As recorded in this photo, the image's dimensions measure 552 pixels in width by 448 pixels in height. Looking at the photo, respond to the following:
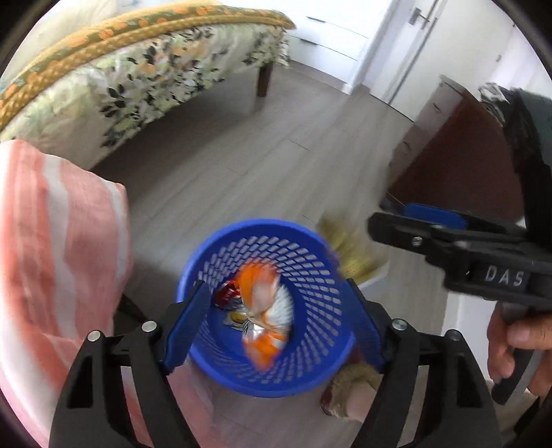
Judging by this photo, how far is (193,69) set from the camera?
45.6 cm

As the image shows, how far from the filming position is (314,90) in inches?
46.29

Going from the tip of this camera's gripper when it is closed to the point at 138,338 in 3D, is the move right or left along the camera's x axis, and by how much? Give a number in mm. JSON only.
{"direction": "left", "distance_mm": 52}

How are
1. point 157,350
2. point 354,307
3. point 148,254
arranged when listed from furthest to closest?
point 148,254 → point 354,307 → point 157,350

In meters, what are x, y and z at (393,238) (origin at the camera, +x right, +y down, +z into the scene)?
(0.069, 0.005, 0.110)

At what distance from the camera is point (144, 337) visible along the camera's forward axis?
6.3 centimetres

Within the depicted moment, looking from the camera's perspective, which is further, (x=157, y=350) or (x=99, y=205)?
(x=99, y=205)

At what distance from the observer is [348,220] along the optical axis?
689 mm

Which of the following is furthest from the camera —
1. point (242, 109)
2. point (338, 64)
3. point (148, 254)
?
point (338, 64)

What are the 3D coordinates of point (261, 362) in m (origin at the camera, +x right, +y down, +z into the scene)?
(-0.026, 0.249, 0.344)

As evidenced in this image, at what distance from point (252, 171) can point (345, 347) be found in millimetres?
606

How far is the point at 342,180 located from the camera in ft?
2.546

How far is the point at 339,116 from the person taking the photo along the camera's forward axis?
104.4cm

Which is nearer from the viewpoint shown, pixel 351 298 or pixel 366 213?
pixel 351 298

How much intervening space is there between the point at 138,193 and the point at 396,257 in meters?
0.902

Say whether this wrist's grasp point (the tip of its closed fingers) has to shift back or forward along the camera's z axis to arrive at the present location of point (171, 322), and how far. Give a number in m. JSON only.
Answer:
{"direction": "back", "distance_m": 0.055}

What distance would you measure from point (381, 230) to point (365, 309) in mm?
55

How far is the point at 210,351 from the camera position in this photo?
0.891 ft

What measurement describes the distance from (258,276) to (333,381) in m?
0.337

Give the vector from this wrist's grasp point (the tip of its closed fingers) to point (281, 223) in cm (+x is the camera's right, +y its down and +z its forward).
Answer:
(0.9, -4.6, 18.8)

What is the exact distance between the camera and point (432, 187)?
22.41 inches

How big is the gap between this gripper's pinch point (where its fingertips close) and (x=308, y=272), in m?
0.270

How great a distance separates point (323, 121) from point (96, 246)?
1.092m

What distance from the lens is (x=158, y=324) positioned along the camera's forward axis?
72mm

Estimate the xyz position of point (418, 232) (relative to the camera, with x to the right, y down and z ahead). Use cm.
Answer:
(7.8, 0.1, 9.7)

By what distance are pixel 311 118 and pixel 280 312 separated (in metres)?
0.935

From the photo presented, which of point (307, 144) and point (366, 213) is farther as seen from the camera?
point (307, 144)
